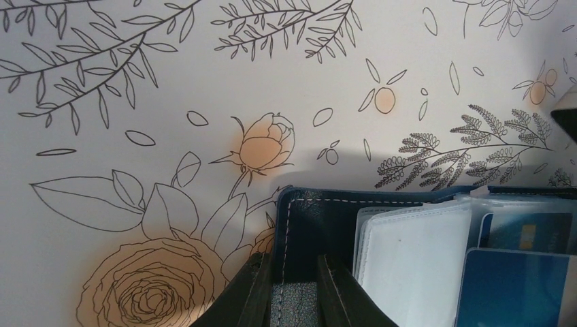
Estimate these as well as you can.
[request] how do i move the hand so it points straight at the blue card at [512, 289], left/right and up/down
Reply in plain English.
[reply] In the plane perpendicular to the gripper's axis, the tool must move to align with the blue card at [512, 289] by 8.3 centimeters to the right and 2.0 centimeters down.
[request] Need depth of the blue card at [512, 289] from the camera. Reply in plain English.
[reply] Seen from the camera, the blue card at [512, 289] lies at a depth of 11.2 centimeters.
